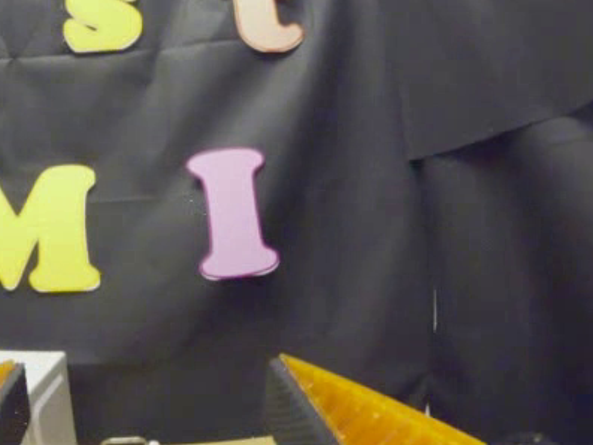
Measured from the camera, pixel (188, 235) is 1.033 meters away.
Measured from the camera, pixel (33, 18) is 0.968 meters away.
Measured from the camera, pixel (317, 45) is 1.131 meters away.
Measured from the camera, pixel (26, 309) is 0.904 meters away.
